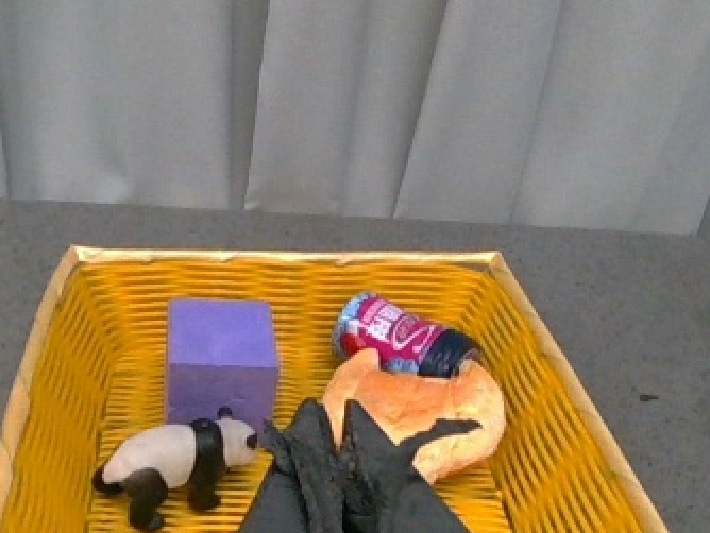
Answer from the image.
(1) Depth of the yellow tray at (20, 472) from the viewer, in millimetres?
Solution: 368 mm
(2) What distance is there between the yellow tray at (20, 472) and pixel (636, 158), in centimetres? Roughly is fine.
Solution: 55 cm
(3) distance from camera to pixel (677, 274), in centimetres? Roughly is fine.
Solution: 72 cm
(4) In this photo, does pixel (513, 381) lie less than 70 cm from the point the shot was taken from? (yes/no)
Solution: yes
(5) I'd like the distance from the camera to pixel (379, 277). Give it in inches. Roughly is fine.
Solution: 22 in
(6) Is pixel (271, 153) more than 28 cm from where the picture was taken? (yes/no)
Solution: yes
